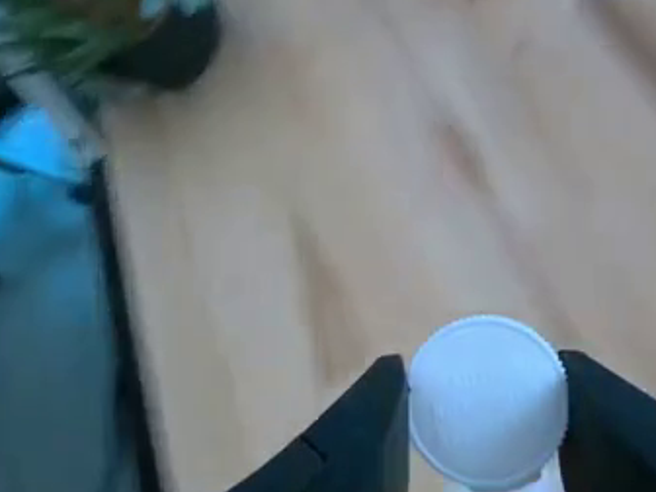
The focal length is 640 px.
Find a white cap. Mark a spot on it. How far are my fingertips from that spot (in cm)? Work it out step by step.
Where the fingertips would meet: at (487, 380), depth ≈ 10.9 cm
White cap: at (487, 399), depth ≈ 9.7 cm
Forward = object depth - fingertip depth = 9.7 - 10.9 = -1.2 cm
Right of the fingertips ≈ -0.1 cm
Down from the fingertips ≈ 0.1 cm
Straight-line distance = √(forward² + right² + down²) = √((-1.2)² + (-0.1)² + 0.1²) = 1.2 cm
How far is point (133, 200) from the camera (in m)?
0.425
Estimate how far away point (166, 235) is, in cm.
40.2
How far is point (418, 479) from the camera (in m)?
0.286
